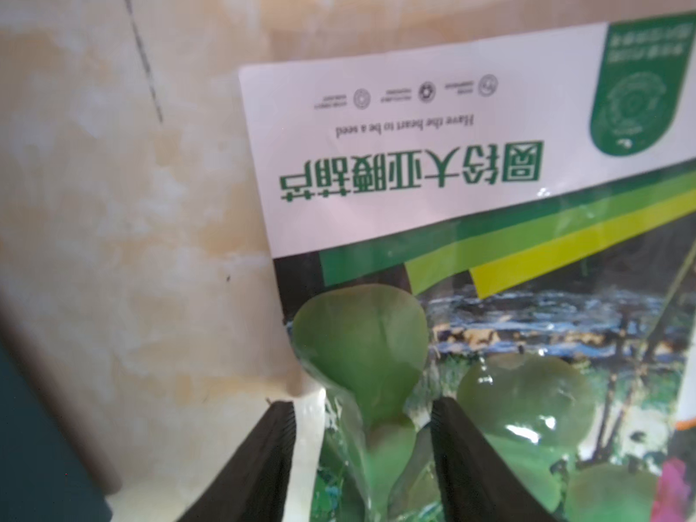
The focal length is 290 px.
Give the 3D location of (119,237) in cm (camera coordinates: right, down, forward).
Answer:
(-7.4, -0.7, 9.7)

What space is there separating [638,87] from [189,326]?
0.473 ft

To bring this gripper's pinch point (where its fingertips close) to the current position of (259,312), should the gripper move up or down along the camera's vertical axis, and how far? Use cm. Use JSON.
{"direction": "up", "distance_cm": 3.4}

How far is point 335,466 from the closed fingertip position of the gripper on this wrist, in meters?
0.02

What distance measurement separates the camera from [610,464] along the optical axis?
0.300 feet

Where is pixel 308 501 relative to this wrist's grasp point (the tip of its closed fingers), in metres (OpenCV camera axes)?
(-0.019, 0.037, 0.020)

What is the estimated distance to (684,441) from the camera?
0.09m

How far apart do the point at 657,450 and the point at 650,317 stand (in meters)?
0.05

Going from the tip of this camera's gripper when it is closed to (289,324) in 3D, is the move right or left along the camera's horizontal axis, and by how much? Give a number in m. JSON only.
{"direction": "left", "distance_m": 0.022}

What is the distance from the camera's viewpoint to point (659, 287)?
78 millimetres

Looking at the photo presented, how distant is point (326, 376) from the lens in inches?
3.45

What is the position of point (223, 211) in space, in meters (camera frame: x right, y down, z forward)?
(-0.038, -0.014, 0.092)

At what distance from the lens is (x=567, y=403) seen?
0.281ft

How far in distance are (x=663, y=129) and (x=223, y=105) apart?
0.374 ft

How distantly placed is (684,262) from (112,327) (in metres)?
0.18

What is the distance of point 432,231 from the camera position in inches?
3.17

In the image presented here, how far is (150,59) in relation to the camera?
0.08 m

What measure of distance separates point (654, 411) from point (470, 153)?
94mm

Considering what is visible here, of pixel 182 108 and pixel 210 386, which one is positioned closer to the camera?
pixel 182 108

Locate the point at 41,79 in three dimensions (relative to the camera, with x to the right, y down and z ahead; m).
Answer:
(-0.088, -0.049, 0.087)

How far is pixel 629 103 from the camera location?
6.9 centimetres

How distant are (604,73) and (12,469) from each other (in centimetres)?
20.4

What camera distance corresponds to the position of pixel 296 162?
0.08 meters

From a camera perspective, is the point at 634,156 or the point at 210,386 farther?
the point at 210,386
